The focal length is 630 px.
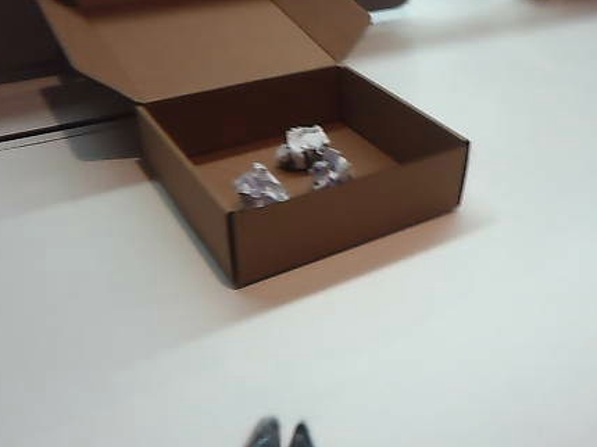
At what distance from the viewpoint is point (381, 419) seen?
1.156ft

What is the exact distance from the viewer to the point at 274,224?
423mm

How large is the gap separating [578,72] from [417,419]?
0.562 meters

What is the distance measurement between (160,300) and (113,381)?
0.068m

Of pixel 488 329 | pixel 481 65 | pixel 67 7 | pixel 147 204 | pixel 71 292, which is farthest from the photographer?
pixel 481 65

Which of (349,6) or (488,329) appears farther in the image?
(349,6)

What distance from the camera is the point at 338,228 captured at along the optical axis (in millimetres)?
454

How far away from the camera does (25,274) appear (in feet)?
1.496

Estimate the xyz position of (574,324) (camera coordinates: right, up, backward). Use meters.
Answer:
(0.182, -0.067, -0.408)

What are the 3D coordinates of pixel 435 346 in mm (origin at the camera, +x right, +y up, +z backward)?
(86, -77, -395)

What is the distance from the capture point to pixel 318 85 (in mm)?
603

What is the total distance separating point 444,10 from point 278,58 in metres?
0.441

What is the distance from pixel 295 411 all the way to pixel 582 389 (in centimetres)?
16.9

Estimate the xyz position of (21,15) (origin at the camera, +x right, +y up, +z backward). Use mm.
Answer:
(-289, 218, -678)

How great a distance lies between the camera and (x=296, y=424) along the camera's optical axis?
35.1 centimetres

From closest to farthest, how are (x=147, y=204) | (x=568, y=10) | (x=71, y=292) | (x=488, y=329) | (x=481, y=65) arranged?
(x=488, y=329)
(x=71, y=292)
(x=147, y=204)
(x=481, y=65)
(x=568, y=10)

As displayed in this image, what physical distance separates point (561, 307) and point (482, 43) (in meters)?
0.510

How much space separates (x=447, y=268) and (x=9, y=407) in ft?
0.948

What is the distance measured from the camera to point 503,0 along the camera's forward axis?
0.981 meters

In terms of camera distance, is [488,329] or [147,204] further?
[147,204]

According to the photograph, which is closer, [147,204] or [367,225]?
[367,225]

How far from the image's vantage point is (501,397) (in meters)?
0.363

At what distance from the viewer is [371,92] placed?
574 mm
